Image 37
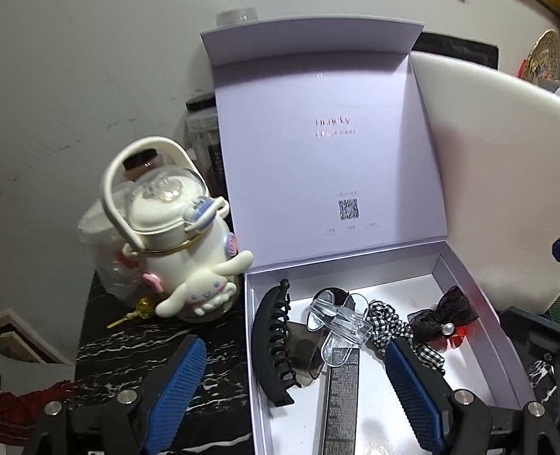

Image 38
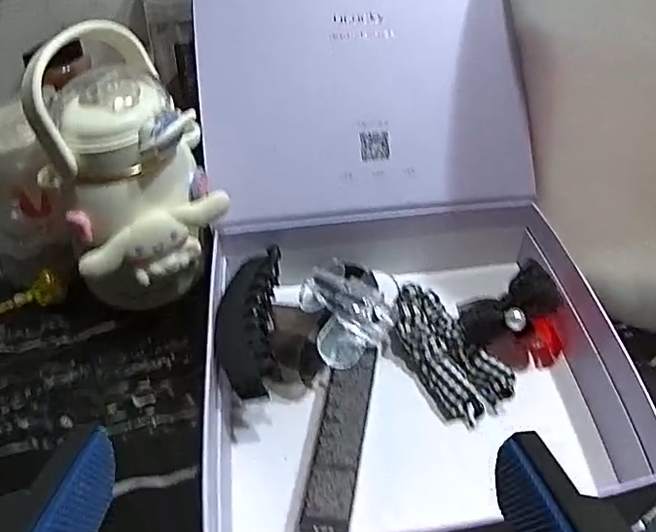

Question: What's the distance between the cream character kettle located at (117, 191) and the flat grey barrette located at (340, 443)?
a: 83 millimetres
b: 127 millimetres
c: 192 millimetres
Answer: c

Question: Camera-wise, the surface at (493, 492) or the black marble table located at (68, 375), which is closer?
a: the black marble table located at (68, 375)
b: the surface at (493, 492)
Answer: b

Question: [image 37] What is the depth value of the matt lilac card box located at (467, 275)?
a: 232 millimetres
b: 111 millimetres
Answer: a

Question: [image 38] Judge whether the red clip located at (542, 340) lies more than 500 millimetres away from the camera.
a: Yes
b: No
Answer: b

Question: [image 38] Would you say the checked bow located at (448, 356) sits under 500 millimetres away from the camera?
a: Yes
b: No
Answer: a

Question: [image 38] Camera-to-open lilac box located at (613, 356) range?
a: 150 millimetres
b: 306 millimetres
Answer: b

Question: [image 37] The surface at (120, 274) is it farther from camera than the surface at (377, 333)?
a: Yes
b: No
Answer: a

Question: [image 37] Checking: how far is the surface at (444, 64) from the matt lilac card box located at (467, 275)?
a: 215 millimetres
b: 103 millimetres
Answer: a

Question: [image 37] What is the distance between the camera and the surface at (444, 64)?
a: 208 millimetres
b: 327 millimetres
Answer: a

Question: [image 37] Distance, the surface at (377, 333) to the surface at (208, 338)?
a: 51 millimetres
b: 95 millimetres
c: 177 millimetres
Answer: c

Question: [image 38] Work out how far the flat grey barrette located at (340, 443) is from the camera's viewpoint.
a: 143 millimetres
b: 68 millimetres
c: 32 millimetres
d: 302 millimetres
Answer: d

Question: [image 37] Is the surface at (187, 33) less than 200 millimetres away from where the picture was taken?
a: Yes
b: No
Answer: b

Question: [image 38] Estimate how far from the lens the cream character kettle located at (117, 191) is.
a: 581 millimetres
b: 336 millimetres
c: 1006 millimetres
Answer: b

